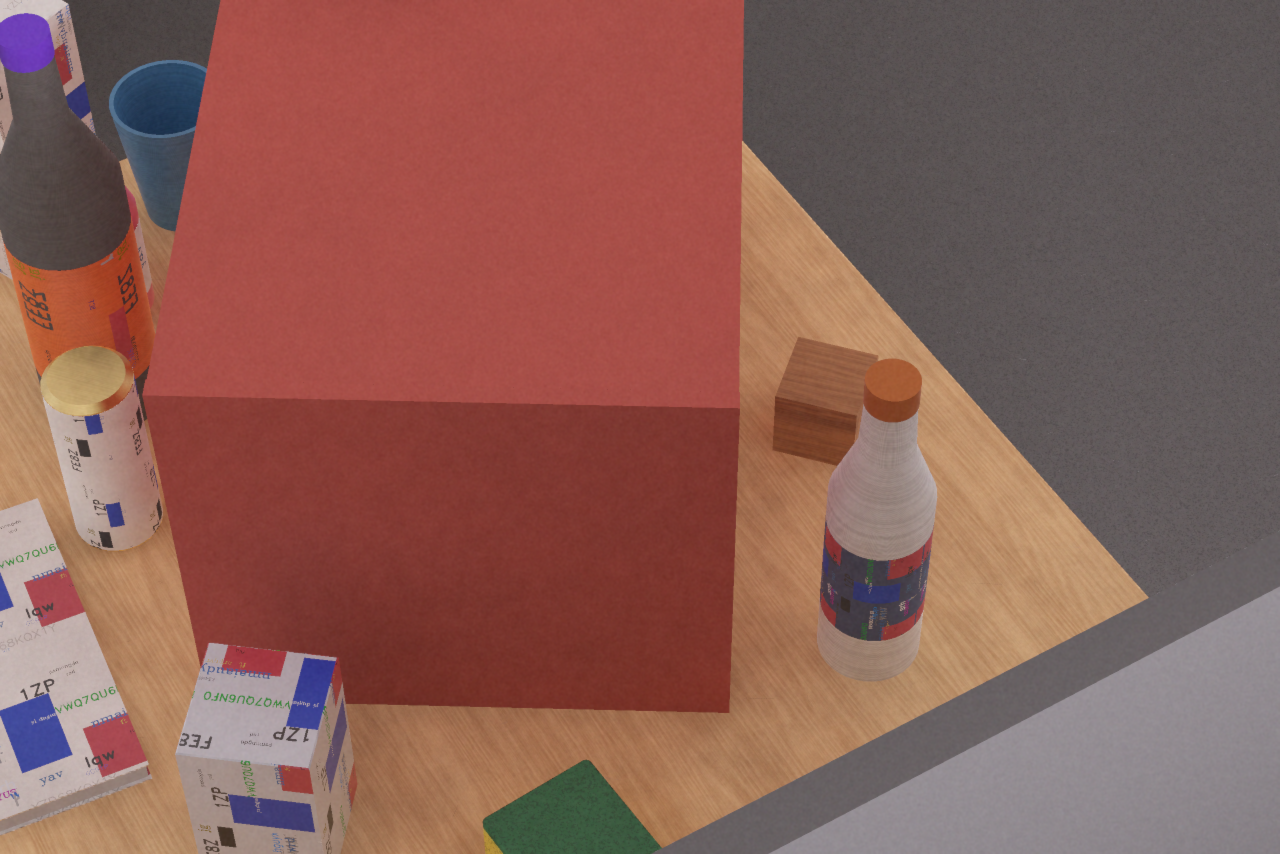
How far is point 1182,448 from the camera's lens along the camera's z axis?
110.62 inches

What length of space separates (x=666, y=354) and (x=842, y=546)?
0.181 metres

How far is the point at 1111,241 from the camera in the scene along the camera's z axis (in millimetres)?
2997

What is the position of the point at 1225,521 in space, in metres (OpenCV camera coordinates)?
(0.576, 0.093, 2.749)

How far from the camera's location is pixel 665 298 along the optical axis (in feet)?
4.758

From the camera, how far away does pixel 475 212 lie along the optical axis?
149.1 centimetres

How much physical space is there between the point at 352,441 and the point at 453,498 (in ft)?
0.219

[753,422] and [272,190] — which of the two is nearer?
[272,190]

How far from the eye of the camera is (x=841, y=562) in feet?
5.078

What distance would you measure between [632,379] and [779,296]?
41.8 cm

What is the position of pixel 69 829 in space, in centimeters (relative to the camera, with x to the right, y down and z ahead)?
(-31.8, 22.4, 155.7)

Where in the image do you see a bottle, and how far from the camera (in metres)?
[66,216], 1.599 metres

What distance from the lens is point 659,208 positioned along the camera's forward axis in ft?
4.897

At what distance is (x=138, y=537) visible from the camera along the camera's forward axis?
167.6 cm

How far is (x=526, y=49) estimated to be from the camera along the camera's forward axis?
5.165 ft

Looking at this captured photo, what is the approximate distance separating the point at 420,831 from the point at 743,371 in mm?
389

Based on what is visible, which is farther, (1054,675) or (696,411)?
(696,411)

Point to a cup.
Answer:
(159,130)

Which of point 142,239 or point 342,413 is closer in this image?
point 342,413
